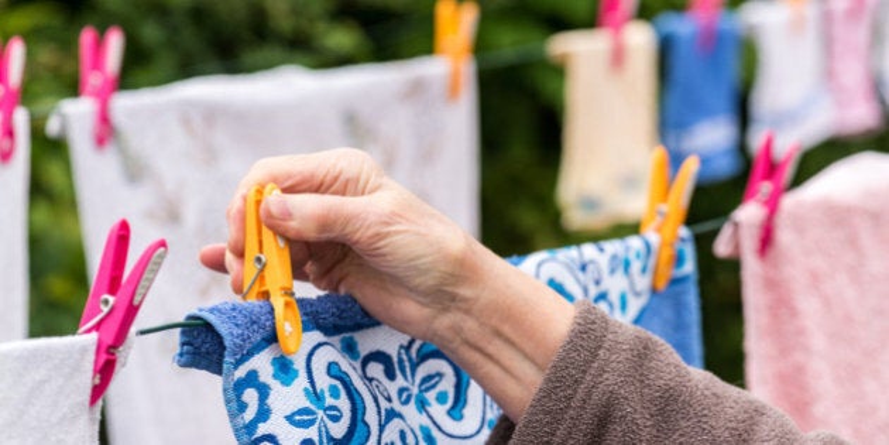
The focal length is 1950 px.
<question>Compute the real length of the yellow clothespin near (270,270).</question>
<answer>7.6 cm</answer>
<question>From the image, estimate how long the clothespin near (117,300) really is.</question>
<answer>7.9 cm</answer>
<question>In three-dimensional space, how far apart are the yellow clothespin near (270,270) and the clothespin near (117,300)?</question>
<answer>7.3 cm</answer>
